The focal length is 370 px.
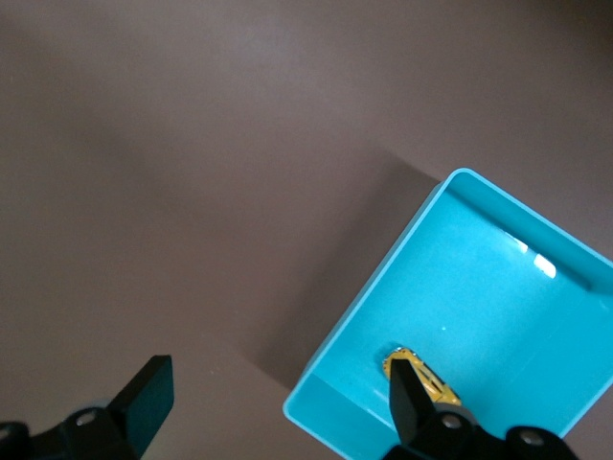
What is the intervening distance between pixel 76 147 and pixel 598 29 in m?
0.66

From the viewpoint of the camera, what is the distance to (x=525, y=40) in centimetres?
41.9

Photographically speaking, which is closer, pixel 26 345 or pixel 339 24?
pixel 339 24

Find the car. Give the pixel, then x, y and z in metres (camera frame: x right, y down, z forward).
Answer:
(439, 387), at (0.160, 0.192, 0.453)

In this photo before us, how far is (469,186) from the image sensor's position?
40.7 cm

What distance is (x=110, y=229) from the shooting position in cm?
51.7

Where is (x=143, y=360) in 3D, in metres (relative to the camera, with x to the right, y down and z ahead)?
(-0.239, 0.186, 0.531)

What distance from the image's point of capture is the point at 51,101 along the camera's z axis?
0.51 metres

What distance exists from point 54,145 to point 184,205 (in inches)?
8.30

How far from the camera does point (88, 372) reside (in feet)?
1.79

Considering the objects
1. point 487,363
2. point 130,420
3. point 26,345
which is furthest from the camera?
point 26,345

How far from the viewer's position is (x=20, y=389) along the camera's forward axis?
1.859 ft

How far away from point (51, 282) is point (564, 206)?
0.69 metres

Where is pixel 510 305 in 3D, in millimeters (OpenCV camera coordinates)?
(247, 90, 449)

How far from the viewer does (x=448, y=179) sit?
1.154 ft

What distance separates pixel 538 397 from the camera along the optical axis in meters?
0.40

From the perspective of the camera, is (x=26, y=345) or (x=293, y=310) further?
(x=26, y=345)

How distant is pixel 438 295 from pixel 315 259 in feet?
0.52
